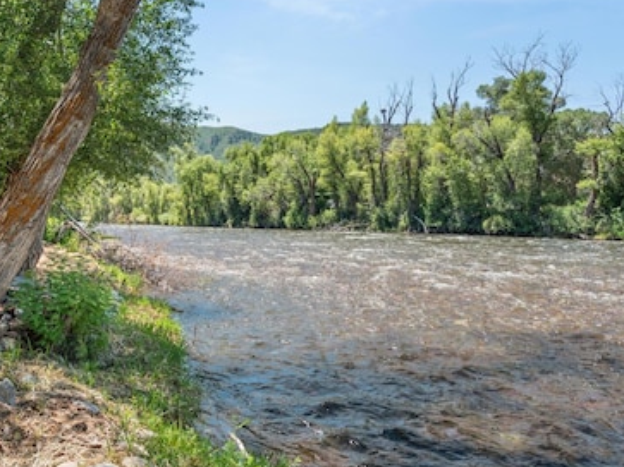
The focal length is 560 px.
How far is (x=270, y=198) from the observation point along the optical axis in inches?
2736

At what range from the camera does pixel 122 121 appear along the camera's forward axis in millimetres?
9808

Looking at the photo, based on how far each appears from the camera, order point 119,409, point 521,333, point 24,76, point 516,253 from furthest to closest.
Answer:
point 516,253, point 521,333, point 24,76, point 119,409

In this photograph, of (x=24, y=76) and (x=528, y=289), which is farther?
(x=528, y=289)

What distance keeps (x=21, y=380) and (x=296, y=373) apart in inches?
171

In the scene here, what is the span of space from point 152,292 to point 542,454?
36.0 feet

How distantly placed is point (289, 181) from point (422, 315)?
5507cm

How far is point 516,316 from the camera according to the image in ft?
42.3

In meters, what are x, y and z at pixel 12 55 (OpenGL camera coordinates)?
(-4.65, 2.77, -8.15)

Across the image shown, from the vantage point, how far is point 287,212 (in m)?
67.5

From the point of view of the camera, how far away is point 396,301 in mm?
14526

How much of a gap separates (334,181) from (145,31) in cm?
5258

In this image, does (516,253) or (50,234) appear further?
(516,253)

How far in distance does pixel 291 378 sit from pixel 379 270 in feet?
41.8

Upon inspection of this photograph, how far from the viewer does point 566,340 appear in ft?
36.0

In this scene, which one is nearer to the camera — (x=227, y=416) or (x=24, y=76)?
(x=227, y=416)

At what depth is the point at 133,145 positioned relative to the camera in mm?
10449

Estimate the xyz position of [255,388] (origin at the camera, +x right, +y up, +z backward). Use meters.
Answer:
(-0.81, -2.15, -7.83)

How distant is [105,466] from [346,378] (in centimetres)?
510

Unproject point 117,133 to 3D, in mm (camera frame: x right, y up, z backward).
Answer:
(-3384, 1748, -9392)

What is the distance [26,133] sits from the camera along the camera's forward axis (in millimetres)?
8057

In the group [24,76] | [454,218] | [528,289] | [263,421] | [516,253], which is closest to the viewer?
[263,421]

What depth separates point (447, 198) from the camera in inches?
2060
